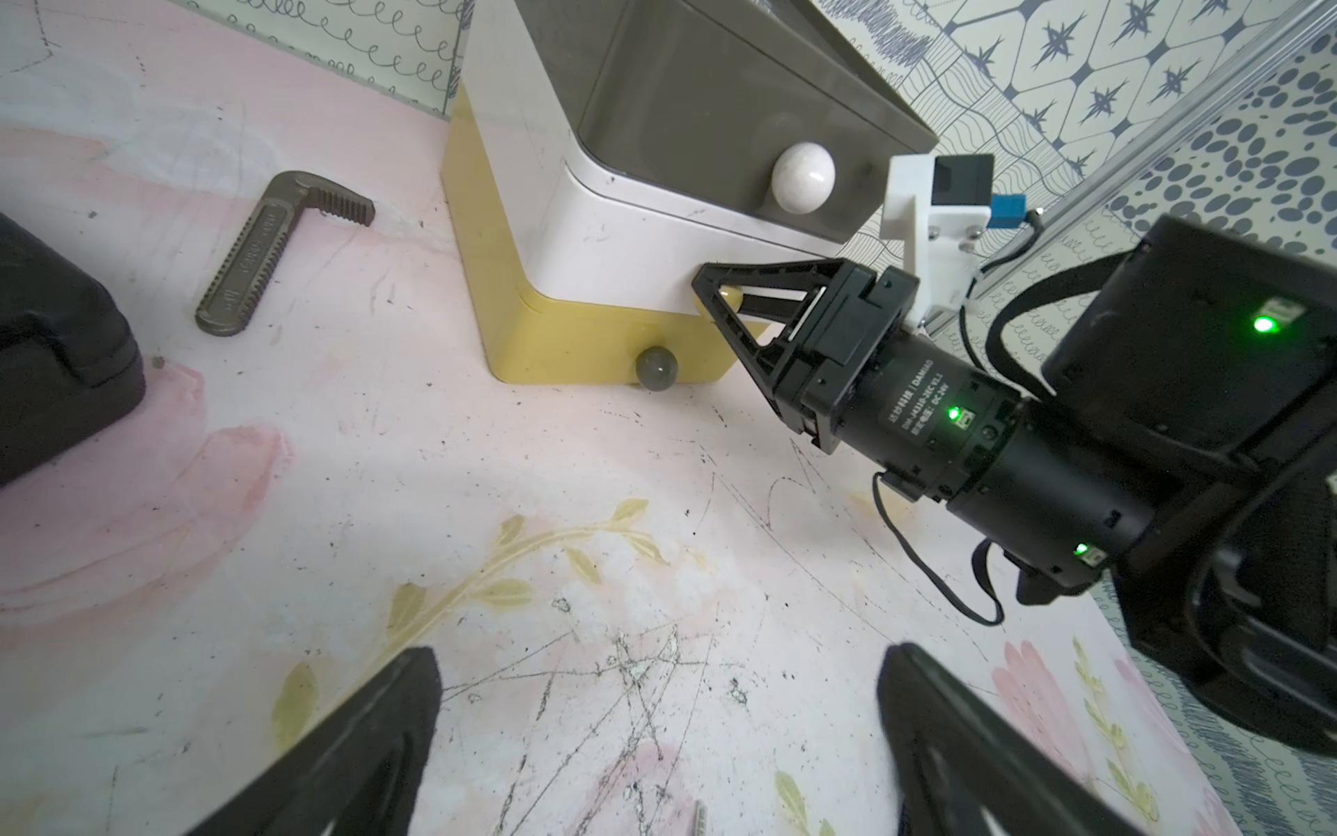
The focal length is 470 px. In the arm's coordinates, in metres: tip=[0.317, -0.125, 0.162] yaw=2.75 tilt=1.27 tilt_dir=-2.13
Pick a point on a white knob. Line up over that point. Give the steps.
White knob: pixel (805, 166)
Going straight down, the gripper lands at: (489, 776)
Gap right in the image: about 0.049 m
Gap up in the image: about 0.191 m
Image right, in the arm's axes = (cos(yaw), sin(yaw)) = (cos(2.75), sin(2.75)) = (-0.924, 0.382)
Image up, in the arm's axes = (-sin(yaw), cos(yaw)) = (-0.382, -0.924)
Move = gap right * image right + gap up * image up = 0.049 * (-0.924, 0.382) + 0.191 * (-0.382, -0.924) = (-0.118, -0.158) m
Target = tip + move = (0.317, -0.125) + (-0.118, -0.158) = (0.199, -0.283) m
Distance to move = sqrt((-0.118)^2 + (-0.158)^2) = 0.197 m
Lined up before moving (within 0.02 m)? 0.197 >= 0.02, so no
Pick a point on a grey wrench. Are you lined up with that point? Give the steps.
Grey wrench: pixel (299, 189)
Going straight down, the gripper lands at: (489, 776)
Gap right in the image: about -0.181 m
Gap up in the image: about 0.250 m
Image right, in the arm's axes = (cos(yaw), sin(yaw)) = (cos(2.75), sin(2.75)) = (-0.924, 0.382)
Image up, in the arm's axes = (-sin(yaw), cos(yaw)) = (-0.382, -0.924)
Move = gap right * image right + gap up * image up = -0.181 * (-0.924, 0.382) + 0.250 * (-0.382, -0.924) = (0.072, -0.300) m
Target = tip + move = (0.317, -0.125) + (0.072, -0.300) = (0.389, -0.425) m
Distance to move = sqrt(0.072^2 + (-0.300)^2) = 0.309 m
Lined up (within 0.02 m)? 0.309 >= 0.02, so no
